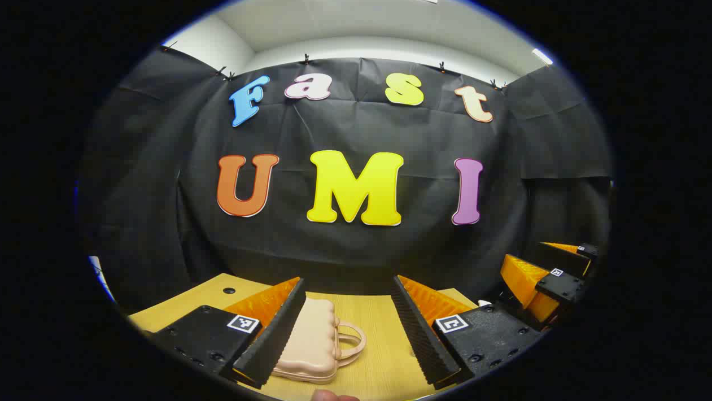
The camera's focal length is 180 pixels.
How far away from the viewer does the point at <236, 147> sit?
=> 59 centimetres
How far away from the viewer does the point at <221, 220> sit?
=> 58 centimetres
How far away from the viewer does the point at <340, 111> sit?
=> 60 centimetres
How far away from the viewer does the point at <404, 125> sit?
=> 61 centimetres
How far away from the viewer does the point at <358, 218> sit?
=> 60 centimetres
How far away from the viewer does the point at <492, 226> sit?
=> 61 centimetres
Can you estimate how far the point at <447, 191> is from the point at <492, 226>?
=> 31 centimetres
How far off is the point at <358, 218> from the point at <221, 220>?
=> 56 centimetres
